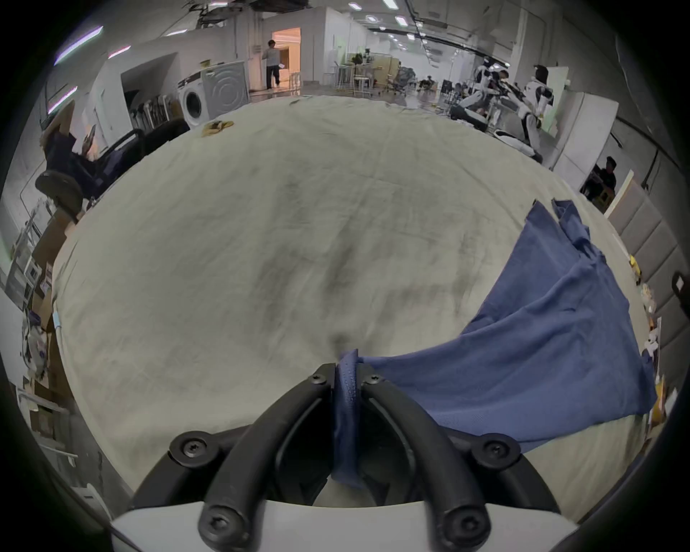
1. How far does the point at (302, 390) lie from the point of view of this shot?
(A) 4.7 centimetres (B) 21.7 centimetres (C) 13.0 centimetres (D) 7.8 centimetres
D
2. How far does the point at (185, 272) lie from the point of view of this shot?
(A) 10.1 centimetres (B) 7.1 centimetres (C) 5.0 centimetres (D) 14.2 centimetres
D
3. How far does the point at (248, 419) lie from the point of view of this shot?
(A) 12.8 centimetres (B) 9.1 centimetres
B
4. How far does the point at (433, 406) lie from the point of view of this shot?
(A) 10.4 centimetres (B) 2.2 centimetres (C) 4.8 centimetres (D) 1.0 centimetres
A
5. How far does the point at (181, 351) lie from the point of view of this shot?
(A) 17.0 centimetres (B) 10.7 centimetres
B
6. How far does the point at (224, 280) lie from the point of view of this shot?
(A) 29.8 centimetres (B) 14.1 centimetres (C) 6.7 centimetres (D) 3.2 centimetres
B
7. Estimate how far from the lens the point at (419, 290) is.
(A) 8.8 centimetres (B) 14.8 centimetres
B
